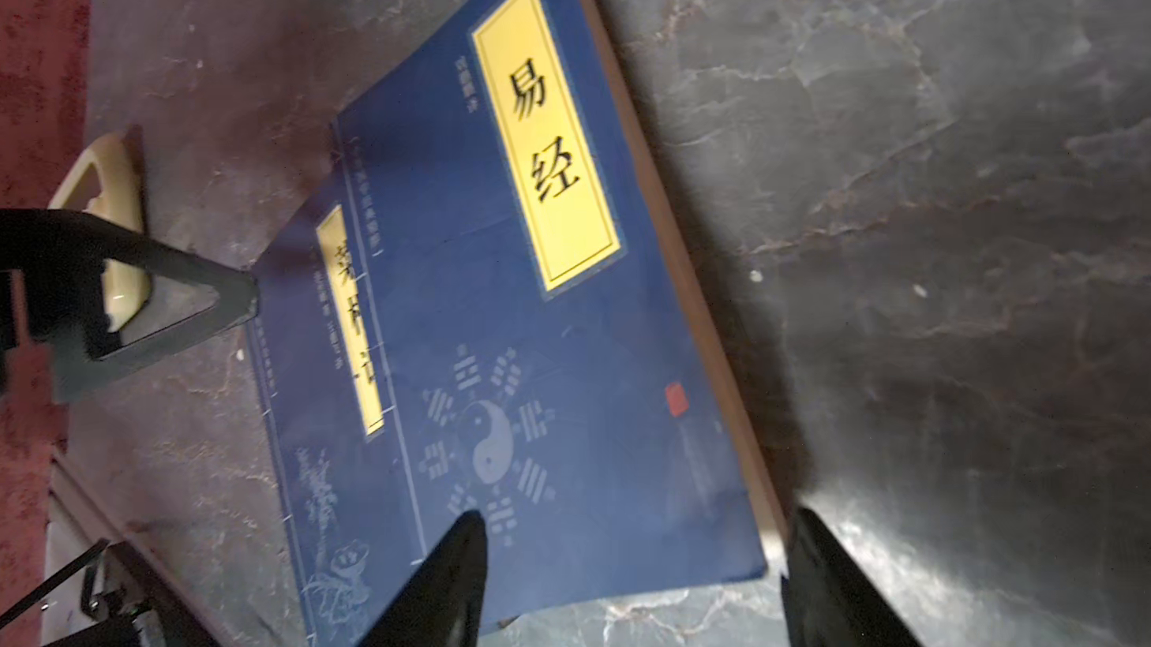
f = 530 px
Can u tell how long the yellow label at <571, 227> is 9.1 centimetres
